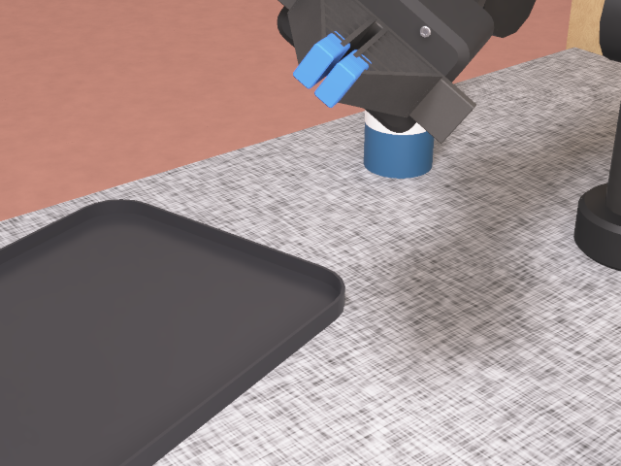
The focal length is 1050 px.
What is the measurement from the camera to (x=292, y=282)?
0.73 meters

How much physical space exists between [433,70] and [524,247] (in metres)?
0.35

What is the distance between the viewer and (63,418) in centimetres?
59.4

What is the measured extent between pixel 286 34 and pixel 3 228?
1.319ft

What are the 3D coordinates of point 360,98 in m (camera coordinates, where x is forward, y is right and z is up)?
(0.435, 0.021, 0.056)

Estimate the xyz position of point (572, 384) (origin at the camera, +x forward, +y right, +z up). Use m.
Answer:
(0.631, 0.158, -0.092)

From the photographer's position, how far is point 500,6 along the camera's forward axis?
60.1cm

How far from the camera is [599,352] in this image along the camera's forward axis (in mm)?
661

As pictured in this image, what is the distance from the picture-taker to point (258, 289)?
2.362ft

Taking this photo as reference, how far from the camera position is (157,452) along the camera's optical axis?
56.5 centimetres

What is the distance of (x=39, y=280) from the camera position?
72.9 cm

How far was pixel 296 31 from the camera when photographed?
449 mm

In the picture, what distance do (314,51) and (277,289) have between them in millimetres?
326

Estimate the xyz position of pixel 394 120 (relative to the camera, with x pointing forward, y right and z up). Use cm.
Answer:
(47.9, 3.8, 5.1)

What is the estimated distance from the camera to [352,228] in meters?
0.81
